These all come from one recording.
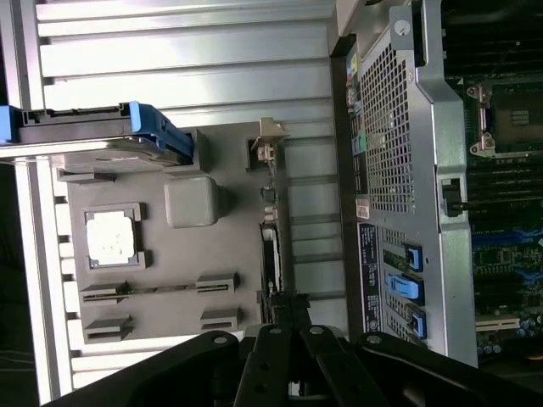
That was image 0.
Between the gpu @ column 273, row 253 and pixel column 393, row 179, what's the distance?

They're about 10cm apart.

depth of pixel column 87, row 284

Depth: 33cm.

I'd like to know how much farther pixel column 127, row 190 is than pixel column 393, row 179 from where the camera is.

Around 10cm, I think.

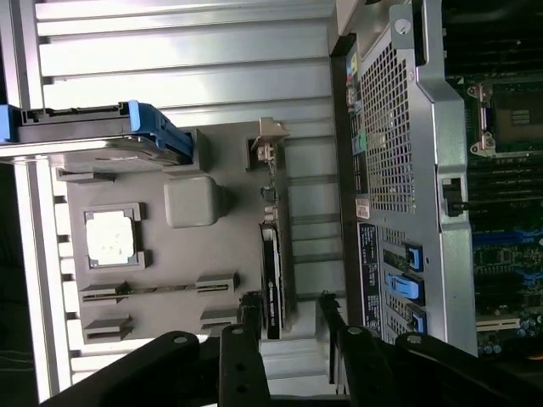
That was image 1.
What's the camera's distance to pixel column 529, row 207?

About 32cm from the camera.

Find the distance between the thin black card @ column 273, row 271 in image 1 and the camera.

Roughly 26cm from the viewpoint.

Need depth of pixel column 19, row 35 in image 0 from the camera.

About 33cm.

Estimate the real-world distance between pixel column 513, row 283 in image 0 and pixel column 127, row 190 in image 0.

approx 39cm

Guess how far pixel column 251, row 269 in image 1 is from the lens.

Maybe 33cm.

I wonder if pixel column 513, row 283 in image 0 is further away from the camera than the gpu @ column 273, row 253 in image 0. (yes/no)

Yes

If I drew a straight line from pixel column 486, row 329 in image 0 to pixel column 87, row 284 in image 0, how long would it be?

roughly 39cm

